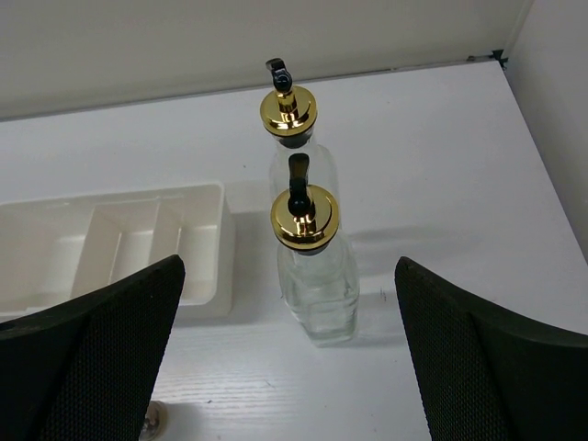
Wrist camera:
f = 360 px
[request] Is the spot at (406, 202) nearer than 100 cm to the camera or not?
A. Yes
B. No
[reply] A. Yes
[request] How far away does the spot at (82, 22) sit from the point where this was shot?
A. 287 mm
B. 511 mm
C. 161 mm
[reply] B. 511 mm
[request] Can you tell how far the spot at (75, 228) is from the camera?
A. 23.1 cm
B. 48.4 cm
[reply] B. 48.4 cm
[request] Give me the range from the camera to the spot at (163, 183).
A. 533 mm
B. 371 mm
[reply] A. 533 mm
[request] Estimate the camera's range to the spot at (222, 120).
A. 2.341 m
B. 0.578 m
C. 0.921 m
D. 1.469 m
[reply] B. 0.578 m
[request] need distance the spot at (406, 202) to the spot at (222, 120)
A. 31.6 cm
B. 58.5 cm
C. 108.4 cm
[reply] A. 31.6 cm
